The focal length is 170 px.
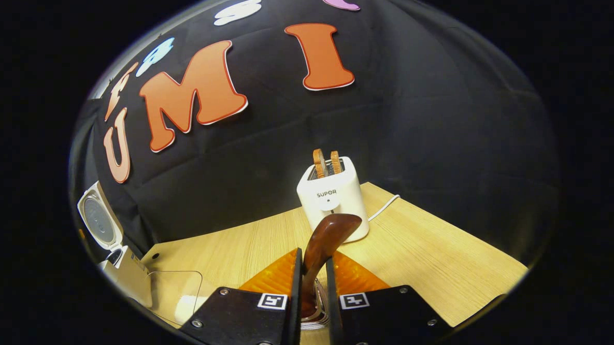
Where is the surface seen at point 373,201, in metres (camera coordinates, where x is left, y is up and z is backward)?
(-0.192, -0.095, -0.443)

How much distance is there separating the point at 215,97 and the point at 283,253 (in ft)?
1.570

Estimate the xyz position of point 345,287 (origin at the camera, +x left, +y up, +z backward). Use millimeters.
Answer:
(-23, -77, -74)

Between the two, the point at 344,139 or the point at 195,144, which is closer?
the point at 195,144

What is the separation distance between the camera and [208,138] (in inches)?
15.09

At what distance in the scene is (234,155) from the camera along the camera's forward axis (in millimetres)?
423

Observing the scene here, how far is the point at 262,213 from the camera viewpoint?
524mm

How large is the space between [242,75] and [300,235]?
0.508 meters

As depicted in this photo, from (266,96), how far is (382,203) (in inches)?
18.00

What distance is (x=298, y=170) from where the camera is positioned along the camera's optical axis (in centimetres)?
49.2

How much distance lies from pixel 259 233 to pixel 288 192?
17.3 centimetres

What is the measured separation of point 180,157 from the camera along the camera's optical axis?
379mm

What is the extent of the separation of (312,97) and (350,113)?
126mm

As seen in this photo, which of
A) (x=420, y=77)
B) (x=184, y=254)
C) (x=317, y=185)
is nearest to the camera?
(x=317, y=185)

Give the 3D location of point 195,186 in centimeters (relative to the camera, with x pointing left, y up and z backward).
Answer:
(34.6, -4.4, -42.6)

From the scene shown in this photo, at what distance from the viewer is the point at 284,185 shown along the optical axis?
1.639 ft

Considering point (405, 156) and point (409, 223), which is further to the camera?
point (405, 156)

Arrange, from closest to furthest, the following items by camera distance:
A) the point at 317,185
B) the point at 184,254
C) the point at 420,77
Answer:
1. the point at 317,185
2. the point at 420,77
3. the point at 184,254

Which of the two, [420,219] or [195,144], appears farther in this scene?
[195,144]

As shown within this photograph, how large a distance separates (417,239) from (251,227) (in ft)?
1.579

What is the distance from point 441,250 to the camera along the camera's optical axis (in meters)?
0.190

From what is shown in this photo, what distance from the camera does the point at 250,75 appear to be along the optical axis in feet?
1.147

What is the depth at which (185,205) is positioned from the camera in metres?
0.441
